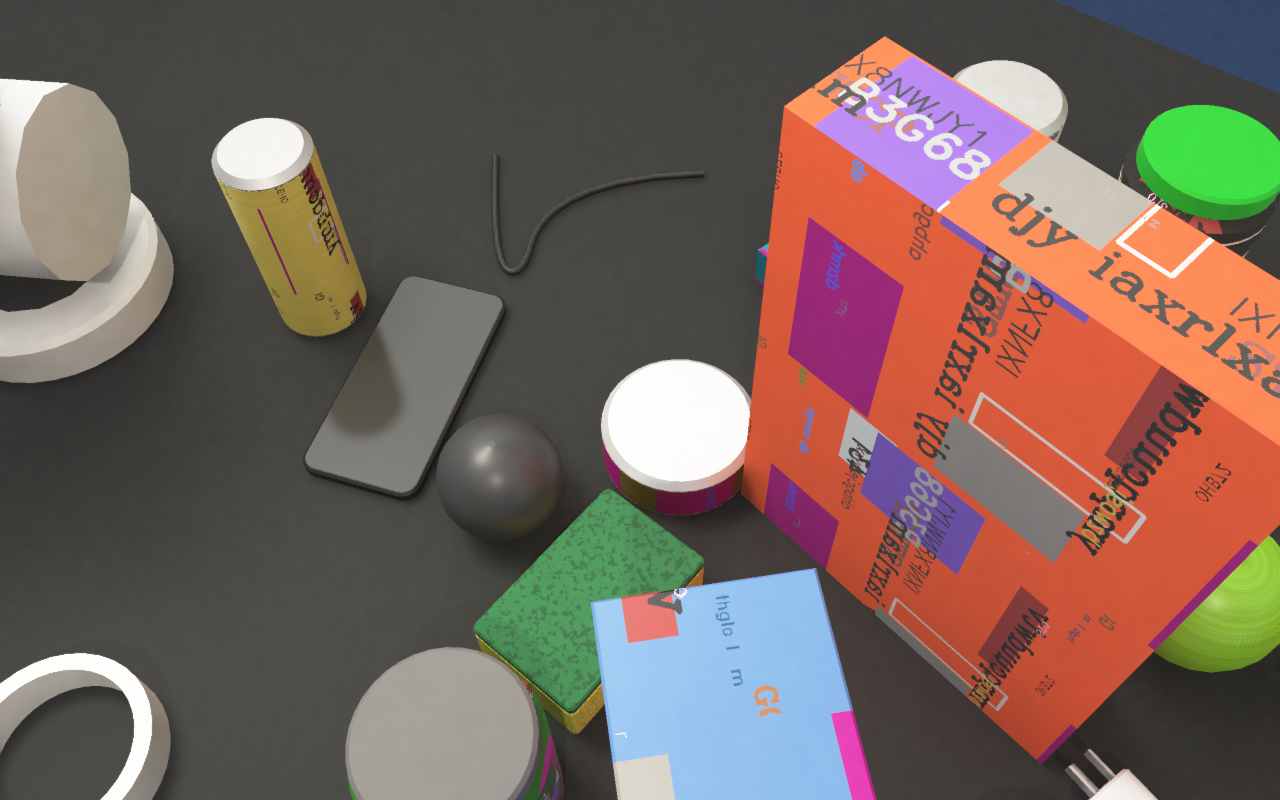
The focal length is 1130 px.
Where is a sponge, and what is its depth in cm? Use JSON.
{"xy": [561, 597], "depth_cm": 55.1}
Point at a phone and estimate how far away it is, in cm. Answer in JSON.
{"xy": [406, 388], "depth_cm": 65.6}
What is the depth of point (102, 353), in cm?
67.2
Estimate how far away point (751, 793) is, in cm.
26.6
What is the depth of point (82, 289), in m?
0.67
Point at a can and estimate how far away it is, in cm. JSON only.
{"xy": [291, 224], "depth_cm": 60.3}
